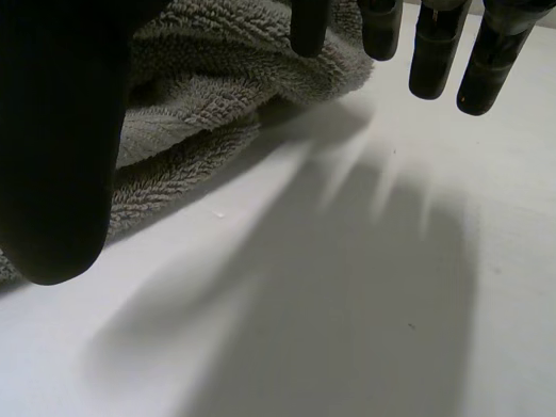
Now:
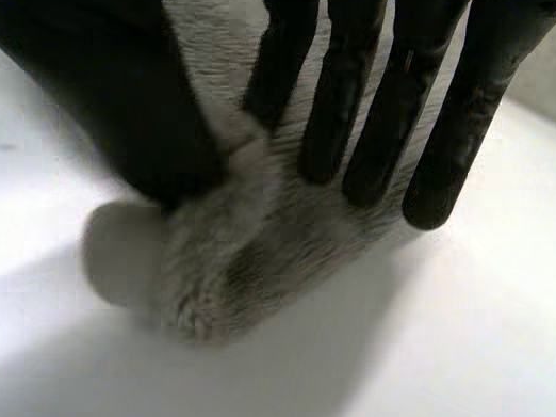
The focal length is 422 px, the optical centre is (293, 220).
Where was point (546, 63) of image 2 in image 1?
out of view
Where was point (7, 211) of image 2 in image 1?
out of view
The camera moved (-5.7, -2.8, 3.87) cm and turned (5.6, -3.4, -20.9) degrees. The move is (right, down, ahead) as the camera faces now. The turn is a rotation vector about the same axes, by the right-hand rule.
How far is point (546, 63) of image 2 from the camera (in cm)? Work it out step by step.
In image 1: out of view, so can't triangulate
Estimated depth ≈ 60.6 cm
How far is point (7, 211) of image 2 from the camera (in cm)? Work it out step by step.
In image 1: out of view, so can't triangulate
Estimated depth ≈ 26.4 cm
